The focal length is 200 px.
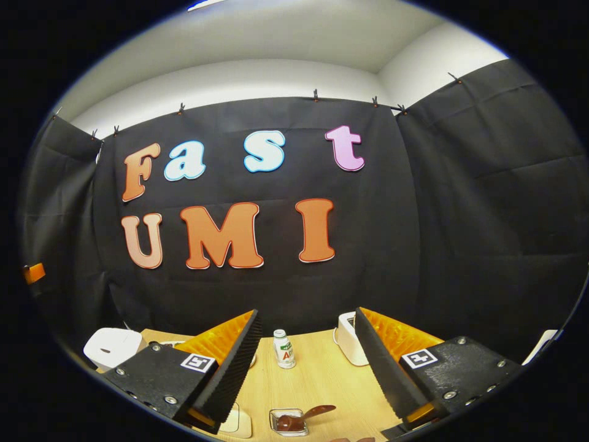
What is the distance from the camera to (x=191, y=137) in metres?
0.805

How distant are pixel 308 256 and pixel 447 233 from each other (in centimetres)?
66.5

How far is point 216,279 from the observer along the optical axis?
804 millimetres

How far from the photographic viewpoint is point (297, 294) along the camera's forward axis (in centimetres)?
82.7

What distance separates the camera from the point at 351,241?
86.2 centimetres

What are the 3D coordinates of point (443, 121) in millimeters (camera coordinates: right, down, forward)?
(745, -583, 651)

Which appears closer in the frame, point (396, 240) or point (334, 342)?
point (334, 342)

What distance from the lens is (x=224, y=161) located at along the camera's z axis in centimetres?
82.0

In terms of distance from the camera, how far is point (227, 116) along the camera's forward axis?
82.3 centimetres

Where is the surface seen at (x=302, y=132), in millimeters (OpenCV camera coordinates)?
(32, -489, 863)

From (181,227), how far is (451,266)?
1.252 metres

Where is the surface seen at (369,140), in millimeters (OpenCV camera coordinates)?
(398, -496, 916)

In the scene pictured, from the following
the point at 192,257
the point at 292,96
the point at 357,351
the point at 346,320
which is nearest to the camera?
the point at 357,351

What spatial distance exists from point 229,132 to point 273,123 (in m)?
0.222

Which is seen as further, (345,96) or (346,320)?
(345,96)

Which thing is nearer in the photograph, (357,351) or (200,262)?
(357,351)

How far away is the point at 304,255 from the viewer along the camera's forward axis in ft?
2.741

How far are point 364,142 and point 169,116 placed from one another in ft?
3.641

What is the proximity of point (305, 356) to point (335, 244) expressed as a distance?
21.85 inches

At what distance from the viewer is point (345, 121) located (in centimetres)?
90.2

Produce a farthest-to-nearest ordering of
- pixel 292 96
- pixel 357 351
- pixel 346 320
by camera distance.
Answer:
pixel 292 96, pixel 346 320, pixel 357 351

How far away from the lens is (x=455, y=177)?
64.9 centimetres

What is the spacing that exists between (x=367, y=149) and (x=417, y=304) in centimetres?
98.4
